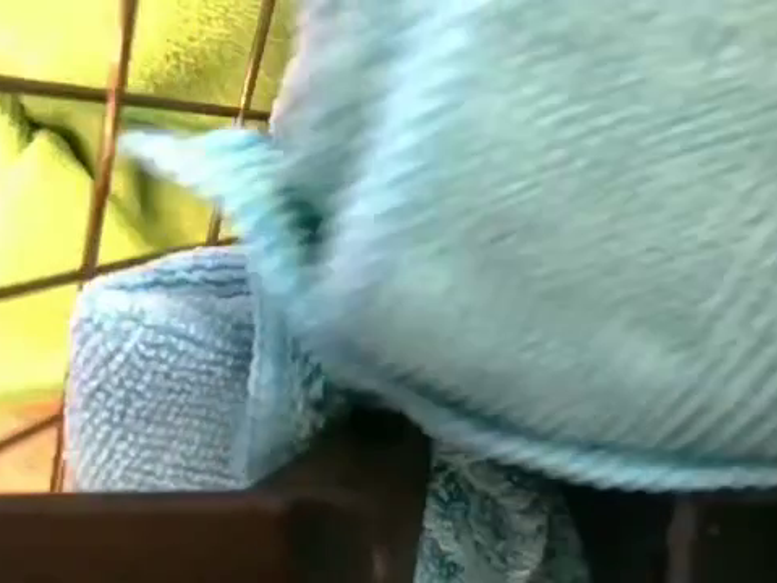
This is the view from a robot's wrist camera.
How far do I need to slide sideways to line up with the green towel at x=8, y=144? Answer in mm.
Left 143mm.
wrist camera: gripper needs up or down to point at the green towel at x=8, y=144?
Up.
I need the approach-axis distance from the fingertips to the green towel at x=8, y=144. Answer in mm.
65mm.
